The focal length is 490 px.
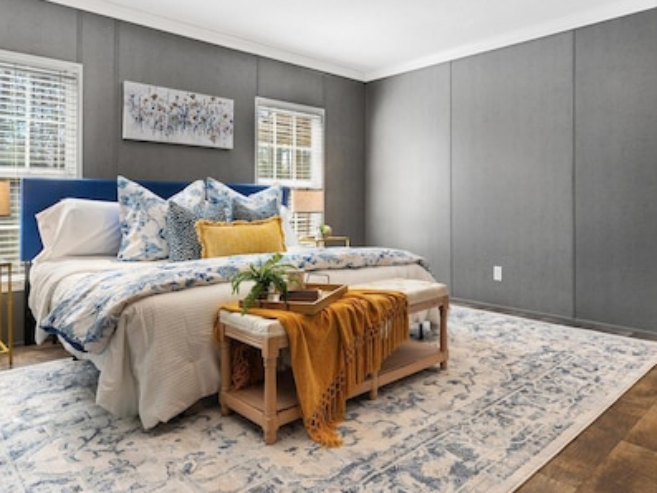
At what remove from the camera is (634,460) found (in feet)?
5.86

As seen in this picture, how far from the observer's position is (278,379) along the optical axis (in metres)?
2.58

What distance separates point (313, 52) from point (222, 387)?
3703mm

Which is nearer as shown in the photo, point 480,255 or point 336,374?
point 336,374

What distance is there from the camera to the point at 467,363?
2.94 m

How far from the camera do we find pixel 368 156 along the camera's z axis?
5.79m

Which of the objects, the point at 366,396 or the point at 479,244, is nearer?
the point at 366,396

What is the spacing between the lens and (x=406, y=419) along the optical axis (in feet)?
7.41

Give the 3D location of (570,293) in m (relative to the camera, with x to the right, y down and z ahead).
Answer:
(2.05, 0.40, 3.93)

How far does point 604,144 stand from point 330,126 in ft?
9.61

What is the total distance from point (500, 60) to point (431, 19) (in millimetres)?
842

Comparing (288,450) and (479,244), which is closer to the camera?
(288,450)

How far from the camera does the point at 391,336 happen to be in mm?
2541

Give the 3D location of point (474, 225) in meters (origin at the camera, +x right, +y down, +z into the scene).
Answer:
(1.45, -0.21, 4.68)

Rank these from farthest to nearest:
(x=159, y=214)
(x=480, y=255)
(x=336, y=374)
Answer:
(x=480, y=255), (x=159, y=214), (x=336, y=374)

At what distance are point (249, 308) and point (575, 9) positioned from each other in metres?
3.43

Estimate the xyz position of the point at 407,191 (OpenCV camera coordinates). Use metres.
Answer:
(0.90, -0.62, 5.34)

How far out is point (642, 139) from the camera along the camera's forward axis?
3.37 m

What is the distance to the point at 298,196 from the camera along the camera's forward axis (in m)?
4.80

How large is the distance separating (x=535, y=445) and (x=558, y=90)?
10.2 feet

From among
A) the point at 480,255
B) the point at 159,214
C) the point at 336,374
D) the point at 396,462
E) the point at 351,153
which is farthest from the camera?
the point at 351,153

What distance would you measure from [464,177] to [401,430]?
3148 mm

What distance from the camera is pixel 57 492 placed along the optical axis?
190 cm
